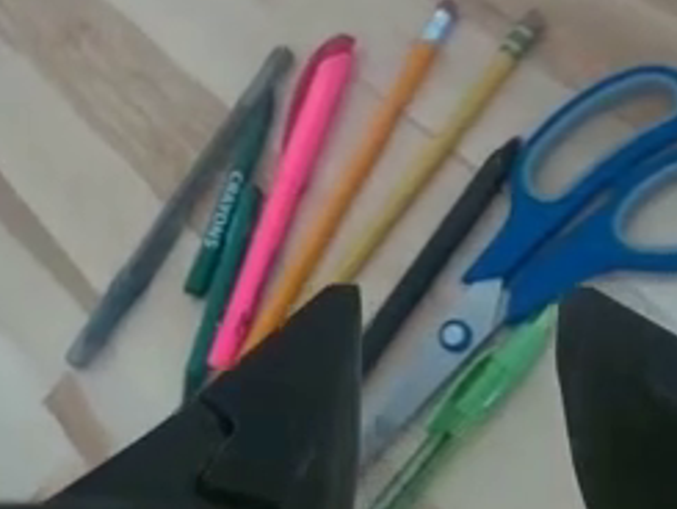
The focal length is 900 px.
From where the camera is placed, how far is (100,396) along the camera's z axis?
13.93 inches

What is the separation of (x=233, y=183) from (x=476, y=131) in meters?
0.10

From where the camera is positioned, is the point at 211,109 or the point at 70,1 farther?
the point at 70,1

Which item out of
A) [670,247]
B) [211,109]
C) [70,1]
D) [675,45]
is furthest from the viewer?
[70,1]

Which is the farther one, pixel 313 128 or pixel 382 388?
pixel 313 128

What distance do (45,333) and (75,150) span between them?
3.19 inches

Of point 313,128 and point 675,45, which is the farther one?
point 313,128

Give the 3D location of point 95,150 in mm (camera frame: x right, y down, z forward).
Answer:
(-106, -46, 393)

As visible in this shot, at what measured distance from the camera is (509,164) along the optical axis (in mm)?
317

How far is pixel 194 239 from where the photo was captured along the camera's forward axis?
1.184 feet

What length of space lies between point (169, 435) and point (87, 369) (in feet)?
1.00

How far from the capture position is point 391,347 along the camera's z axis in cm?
31.6

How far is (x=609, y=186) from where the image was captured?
0.30 metres

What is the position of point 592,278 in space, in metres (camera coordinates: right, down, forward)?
(0.084, 0.007, 0.295)

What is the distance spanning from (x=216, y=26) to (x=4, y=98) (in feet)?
0.37

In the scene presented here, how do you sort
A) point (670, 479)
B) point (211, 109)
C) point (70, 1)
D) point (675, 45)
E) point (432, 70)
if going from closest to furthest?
point (670, 479)
point (675, 45)
point (432, 70)
point (211, 109)
point (70, 1)

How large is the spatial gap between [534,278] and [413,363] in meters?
0.05

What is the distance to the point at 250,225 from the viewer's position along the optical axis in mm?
350

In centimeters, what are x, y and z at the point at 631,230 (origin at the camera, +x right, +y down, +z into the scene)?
(9.8, -0.8, 29.6)

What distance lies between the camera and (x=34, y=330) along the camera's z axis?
0.38m

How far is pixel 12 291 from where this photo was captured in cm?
38.5

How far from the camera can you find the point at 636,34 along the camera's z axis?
31.7 centimetres
